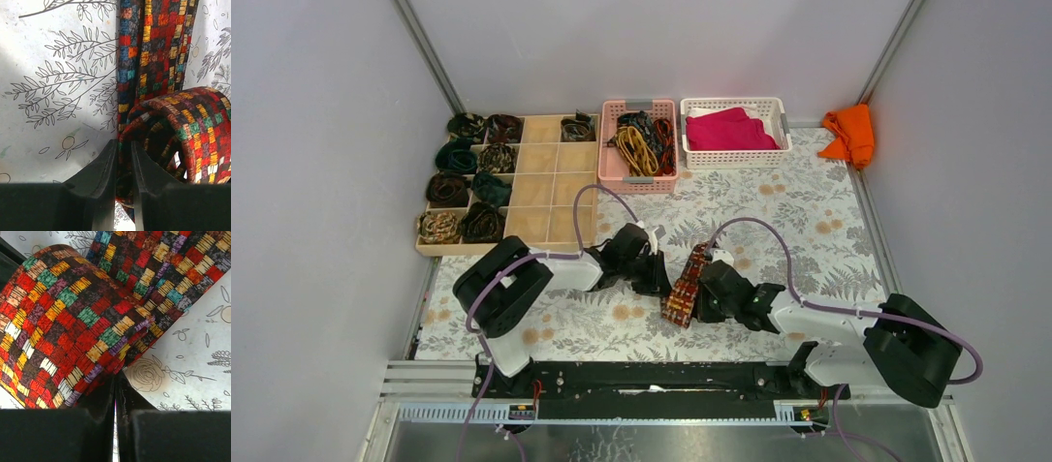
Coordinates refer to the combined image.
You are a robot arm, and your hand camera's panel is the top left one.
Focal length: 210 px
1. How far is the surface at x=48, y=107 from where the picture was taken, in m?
Estimated at 0.112 meters.
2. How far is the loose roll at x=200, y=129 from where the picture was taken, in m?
Estimated at 0.117 meters.
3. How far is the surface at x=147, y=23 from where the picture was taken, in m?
Estimated at 0.124 meters.
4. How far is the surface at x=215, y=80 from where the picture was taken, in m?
Estimated at 0.224 meters.
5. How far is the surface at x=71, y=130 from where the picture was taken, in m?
Estimated at 0.126 meters.
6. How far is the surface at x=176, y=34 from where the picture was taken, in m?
Estimated at 0.142 meters.
